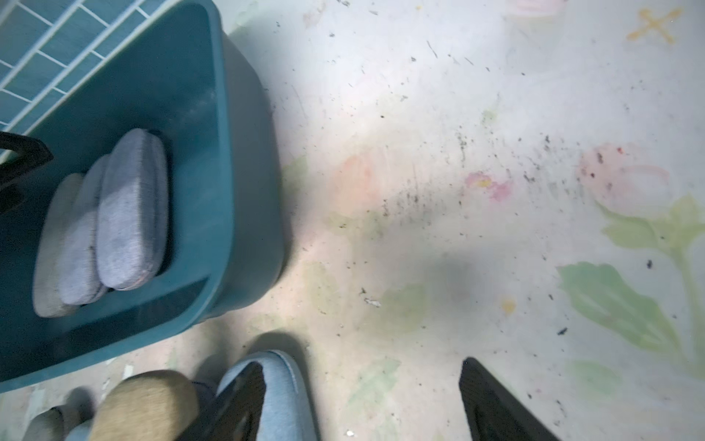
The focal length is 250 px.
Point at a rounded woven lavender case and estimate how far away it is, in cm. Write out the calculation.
Location: (133, 210)
Edge pixels: (128, 289), (138, 128)
Span in the image = √((138 − 128)² + (289 − 128)²) = 161 px
Actual span ≈ 15.8 cm
Distance from the camera = focal length × actual span / span in the image = 250 × 15.8 / 161 = 24.5 cm
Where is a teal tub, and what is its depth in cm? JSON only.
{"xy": [179, 85], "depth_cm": 26.1}
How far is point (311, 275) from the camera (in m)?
0.192
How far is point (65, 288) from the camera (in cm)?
24.7
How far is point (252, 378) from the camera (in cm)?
8.5
